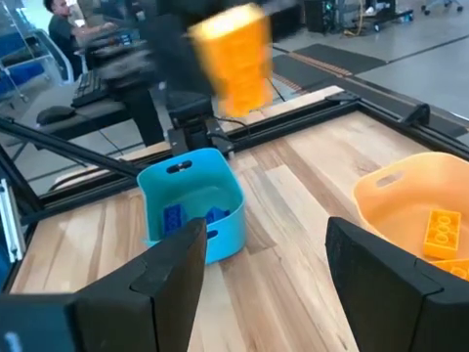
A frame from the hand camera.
how far do the fingers have to go forward to get to the yellow studded block at (230,35)
(Unit: centimeters)
12.6 centimeters.
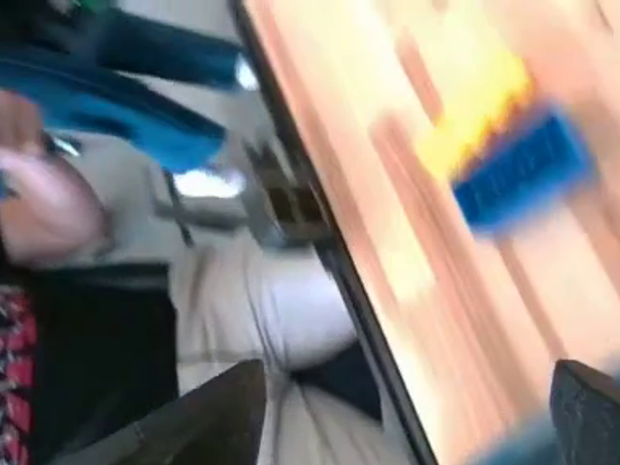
how far do the fingers have to go forward to get to the blue block at (539,164)
(Unit: centimeters)
15.3 centimeters.
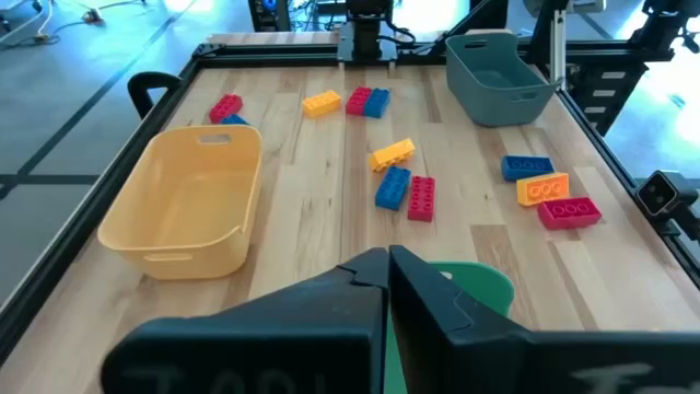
how far do the fingers have to go forward to get to the red block at (421,203)
(Unit: centimeters)
32.7 centimeters.
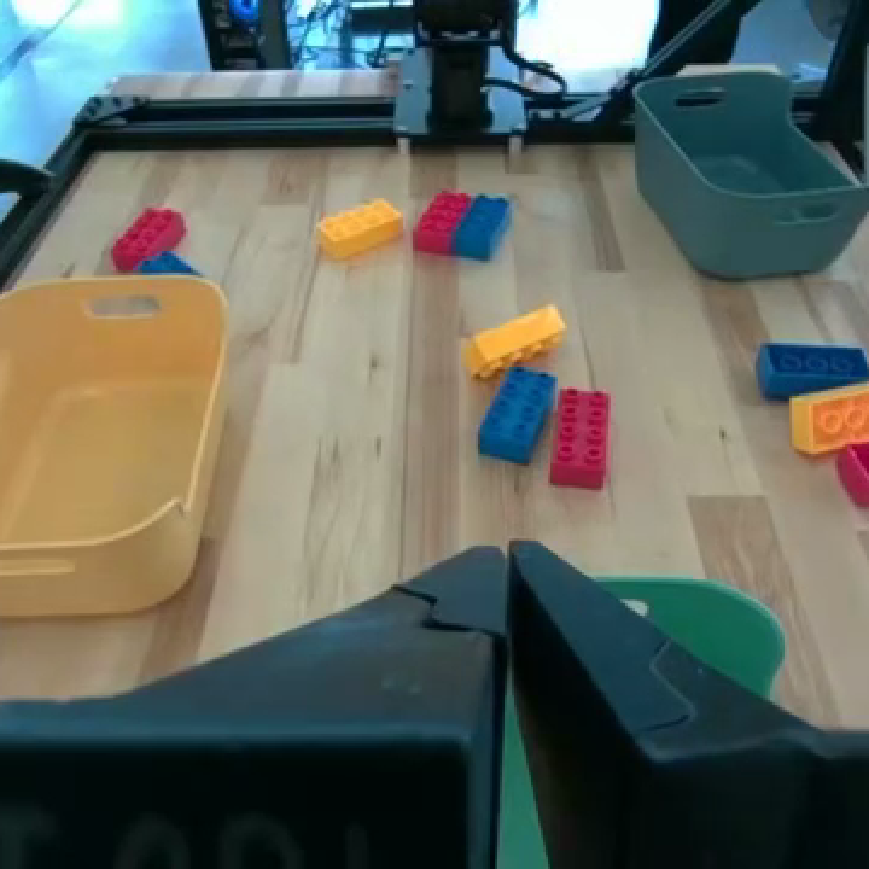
how far do the fingers have to go forward to get to the red block at (580,455)
(Unit: centimeters)
32.3 centimeters.
